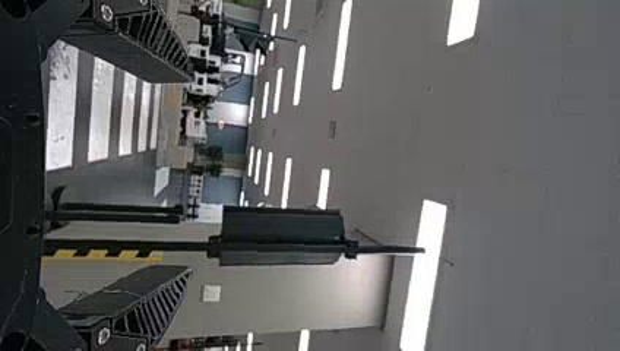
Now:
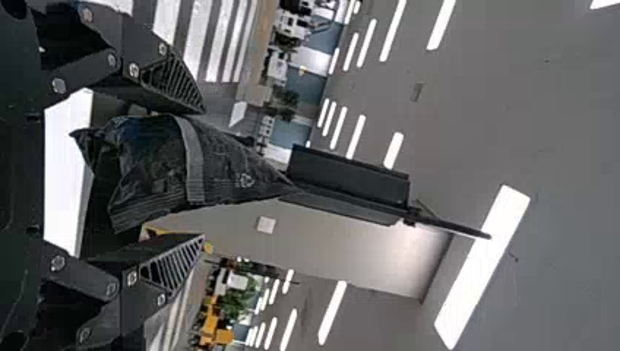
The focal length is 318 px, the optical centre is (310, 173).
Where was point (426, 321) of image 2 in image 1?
[391, 345]
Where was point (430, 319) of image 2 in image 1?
[395, 343]
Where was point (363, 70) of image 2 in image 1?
[280, 116]
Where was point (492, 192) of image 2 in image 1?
[417, 208]
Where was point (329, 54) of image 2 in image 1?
[246, 104]
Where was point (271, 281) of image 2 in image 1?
[231, 348]
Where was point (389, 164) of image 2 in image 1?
[322, 201]
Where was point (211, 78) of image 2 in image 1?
[125, 150]
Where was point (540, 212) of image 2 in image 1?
[460, 218]
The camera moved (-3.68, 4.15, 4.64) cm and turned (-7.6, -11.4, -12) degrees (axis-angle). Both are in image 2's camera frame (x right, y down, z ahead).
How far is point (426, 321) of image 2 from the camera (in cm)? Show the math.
Match in image 1: (391, 345)
Lens distortion: small
With the camera's turn undone = (391, 345) rotated by (7.6, 11.4, 12) degrees = (420, 322)
Disparity in x = 420 − 426 = -6 px, too small to triangulate
Estimated depth ≈ 267.5 cm
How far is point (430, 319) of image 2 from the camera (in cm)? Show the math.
Match in image 1: (395, 343)
Lens distortion: small
With the camera's turn undone = (395, 343) rotated by (7.6, 11.4, 12) degrees = (425, 321)
Disparity in x = 425 − 430 = -5 px, too small to triangulate
Estimated depth ≈ 262.6 cm
